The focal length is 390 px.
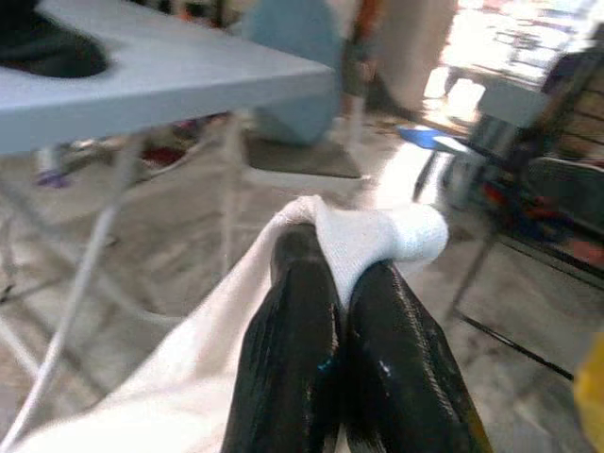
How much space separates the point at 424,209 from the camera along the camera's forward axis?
9.2cm

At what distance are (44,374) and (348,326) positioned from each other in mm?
867

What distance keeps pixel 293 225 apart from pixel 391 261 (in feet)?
0.089

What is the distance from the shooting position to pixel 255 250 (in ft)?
0.364

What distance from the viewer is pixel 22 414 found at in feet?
2.372

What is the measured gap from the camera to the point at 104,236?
2.270 ft

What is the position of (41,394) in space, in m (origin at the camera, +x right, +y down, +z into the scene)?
(-0.498, 0.315, 0.722)

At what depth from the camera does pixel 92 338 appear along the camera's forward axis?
3.115ft

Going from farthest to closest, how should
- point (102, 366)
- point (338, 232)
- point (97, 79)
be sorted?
point (102, 366), point (97, 79), point (338, 232)

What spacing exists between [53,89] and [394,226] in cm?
44.3

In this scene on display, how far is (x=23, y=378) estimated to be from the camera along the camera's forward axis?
843mm

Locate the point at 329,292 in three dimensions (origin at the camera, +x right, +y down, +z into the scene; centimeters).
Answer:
(0.4, 1.1, 6.7)

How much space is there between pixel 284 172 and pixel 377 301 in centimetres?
99.3

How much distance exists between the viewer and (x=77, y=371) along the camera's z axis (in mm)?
880

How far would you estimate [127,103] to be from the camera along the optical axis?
42.6cm

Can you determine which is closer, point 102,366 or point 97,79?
point 97,79

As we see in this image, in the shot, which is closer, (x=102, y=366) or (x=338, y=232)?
(x=338, y=232)

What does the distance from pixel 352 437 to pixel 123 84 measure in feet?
1.616

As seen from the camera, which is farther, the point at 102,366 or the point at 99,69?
the point at 102,366

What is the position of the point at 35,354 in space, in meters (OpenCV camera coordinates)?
(-0.628, 0.298, 0.892)

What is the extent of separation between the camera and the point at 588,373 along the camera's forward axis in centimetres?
86.1

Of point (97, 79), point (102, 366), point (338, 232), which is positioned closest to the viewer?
point (338, 232)
